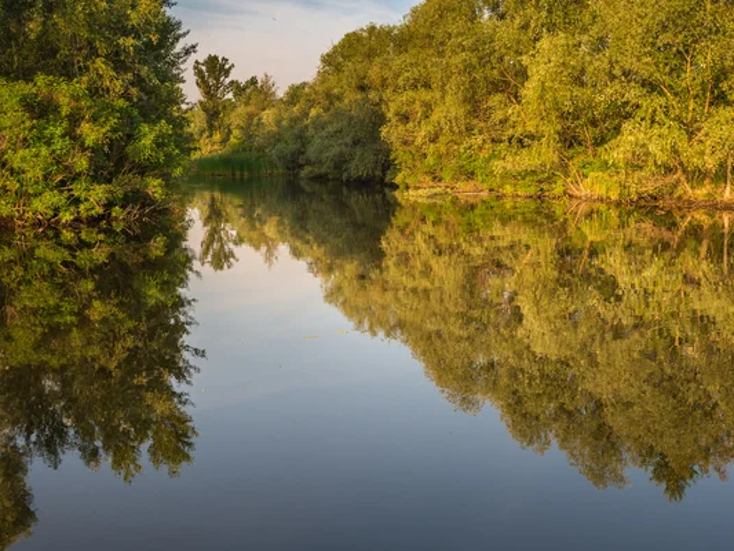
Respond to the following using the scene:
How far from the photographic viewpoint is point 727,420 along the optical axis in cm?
810

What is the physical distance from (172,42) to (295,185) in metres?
32.7

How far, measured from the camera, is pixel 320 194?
52441 millimetres

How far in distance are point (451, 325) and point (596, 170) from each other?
27.1 meters

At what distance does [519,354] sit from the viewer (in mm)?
10714

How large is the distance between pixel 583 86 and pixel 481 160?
1050cm

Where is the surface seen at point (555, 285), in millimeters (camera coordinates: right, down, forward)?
(3966, 217, 15667)

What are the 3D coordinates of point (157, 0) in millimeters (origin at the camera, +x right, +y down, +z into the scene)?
(-7799, -10237, 27432)

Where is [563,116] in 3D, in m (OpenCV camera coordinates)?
(9.59, -7.75, 36.31)

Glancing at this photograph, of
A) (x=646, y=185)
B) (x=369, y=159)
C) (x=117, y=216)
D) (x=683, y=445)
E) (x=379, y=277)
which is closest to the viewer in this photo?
(x=683, y=445)

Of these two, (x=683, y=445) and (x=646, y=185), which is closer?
(x=683, y=445)

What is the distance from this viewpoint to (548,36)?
34.8 meters

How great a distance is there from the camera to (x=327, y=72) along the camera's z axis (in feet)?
244

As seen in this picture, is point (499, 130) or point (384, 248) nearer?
point (384, 248)

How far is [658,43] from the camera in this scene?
3020 cm

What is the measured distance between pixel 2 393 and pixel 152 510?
3.86 meters

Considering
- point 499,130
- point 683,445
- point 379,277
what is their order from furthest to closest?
point 499,130
point 379,277
point 683,445

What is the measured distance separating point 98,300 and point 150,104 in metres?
17.1

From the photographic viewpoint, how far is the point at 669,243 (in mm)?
21583

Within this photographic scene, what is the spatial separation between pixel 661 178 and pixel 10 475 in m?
32.0

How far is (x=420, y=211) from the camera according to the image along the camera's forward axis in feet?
119

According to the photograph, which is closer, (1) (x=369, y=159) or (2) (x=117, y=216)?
(2) (x=117, y=216)

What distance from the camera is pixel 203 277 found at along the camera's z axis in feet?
61.3
